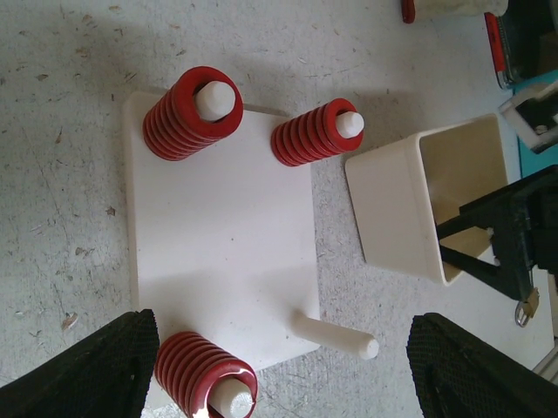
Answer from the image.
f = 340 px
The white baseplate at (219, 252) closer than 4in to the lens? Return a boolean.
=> false
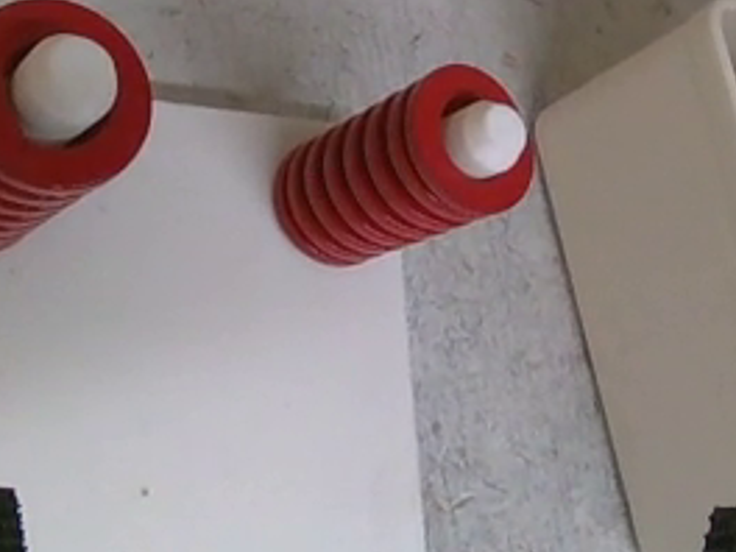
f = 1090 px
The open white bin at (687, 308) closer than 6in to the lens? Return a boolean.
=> false
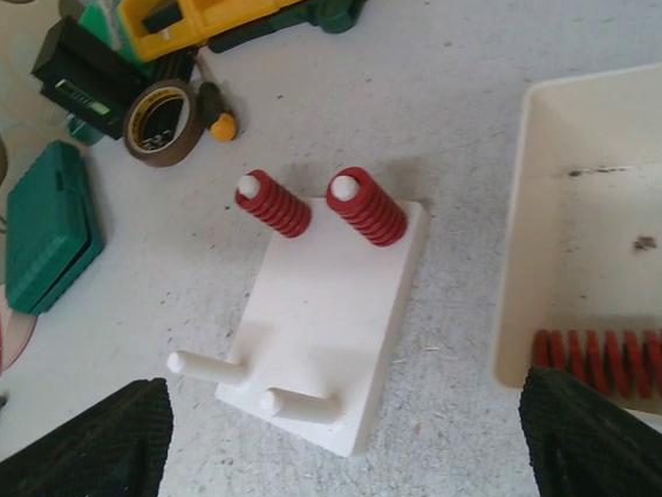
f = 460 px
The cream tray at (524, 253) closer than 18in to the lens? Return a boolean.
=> true
